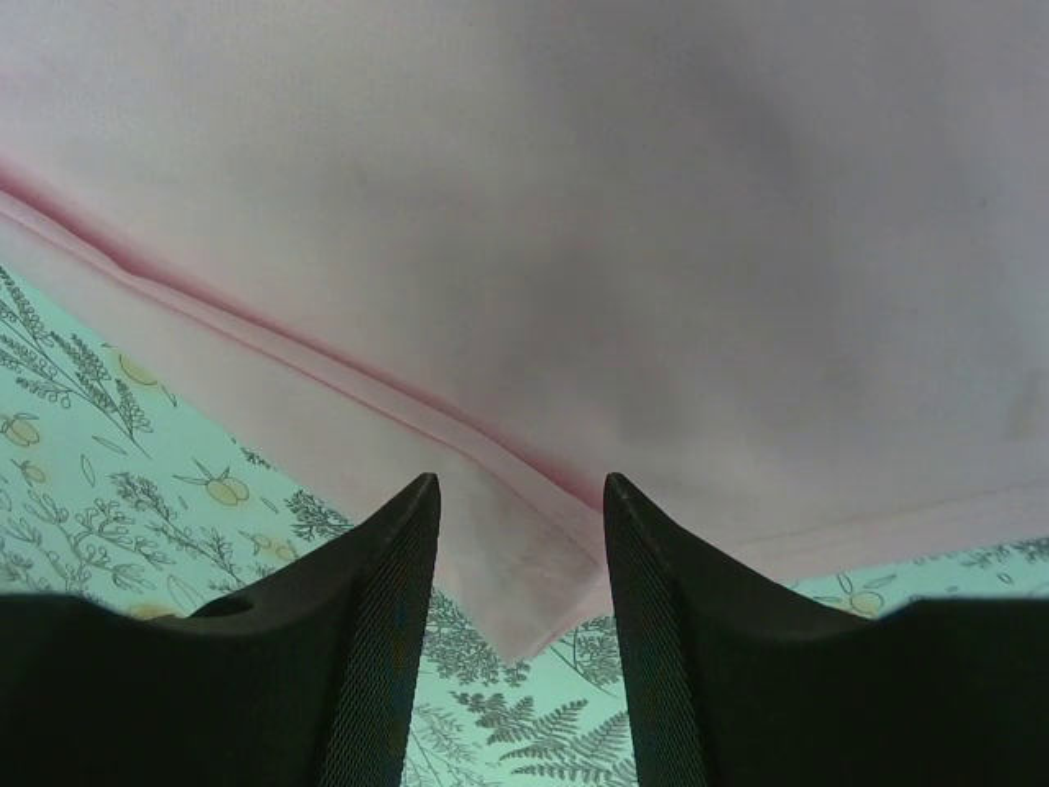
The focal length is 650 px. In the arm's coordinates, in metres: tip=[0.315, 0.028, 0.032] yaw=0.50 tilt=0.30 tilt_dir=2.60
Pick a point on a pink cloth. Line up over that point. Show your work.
Pink cloth: pixel (715, 250)
Where the gripper would land: (532, 429)
Gap right in the image ≈ 0.039 m
Gap up in the image ≈ 0.052 m
Image right, in the arm's axes = (cos(yaw), sin(yaw)) = (cos(0.50), sin(0.50)) = (0.878, 0.479)
Image up, in the arm's axes = (-sin(yaw), cos(yaw)) = (-0.479, 0.878)
Move = gap right × image right + gap up × image up = 0.039 × (0.878, 0.479) + 0.052 × (-0.479, 0.878) = (0.009, 0.064) m
New position = tip + move = (0.315, 0.028) + (0.009, 0.064) = (0.324, 0.092) m
Length of the move = √(0.009² + 0.064²) = 0.065 m
Lined up to begin with (within 0.02 m)? 0.065 ≥ 0.02, so no
